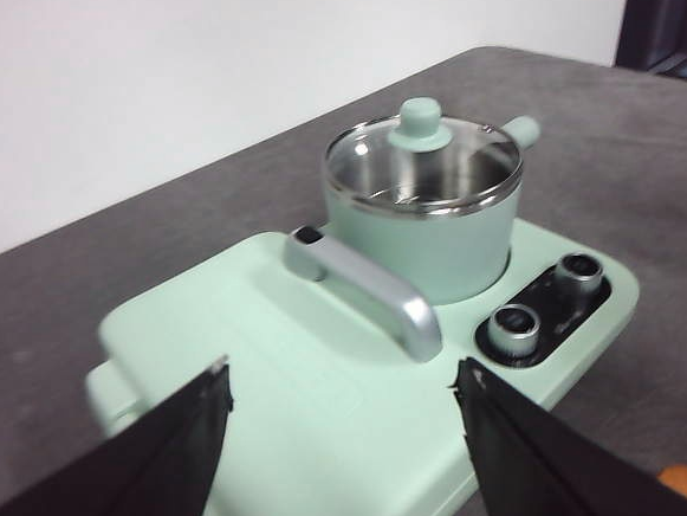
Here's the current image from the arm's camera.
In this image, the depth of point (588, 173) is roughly 66 cm.
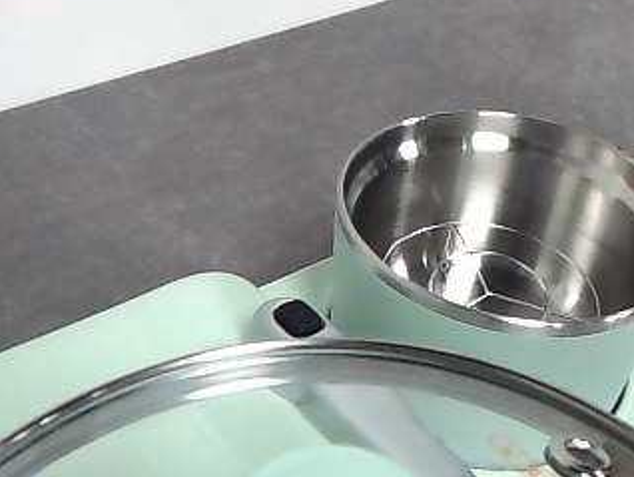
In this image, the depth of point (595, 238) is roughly 45 cm.
